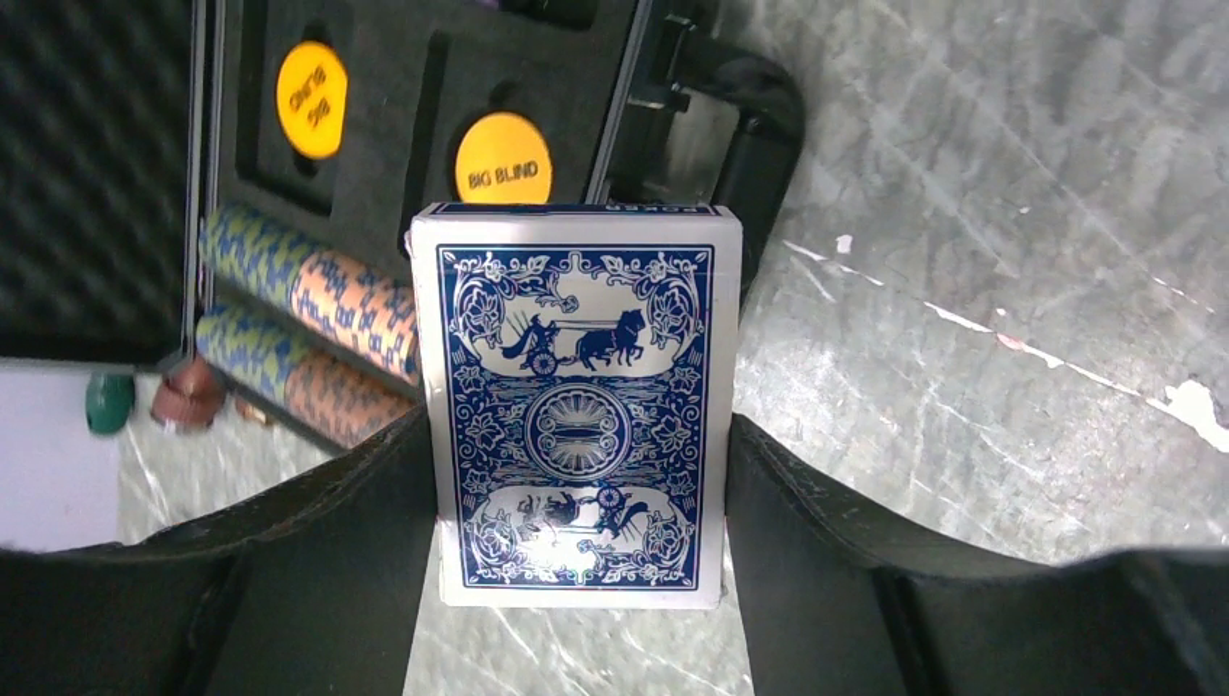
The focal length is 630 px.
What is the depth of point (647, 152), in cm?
23.9
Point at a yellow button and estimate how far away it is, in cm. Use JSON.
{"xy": [500, 167], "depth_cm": 25.9}
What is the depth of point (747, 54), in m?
0.22
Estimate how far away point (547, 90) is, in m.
0.24
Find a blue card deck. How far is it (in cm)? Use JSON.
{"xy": [577, 296], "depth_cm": 12.5}
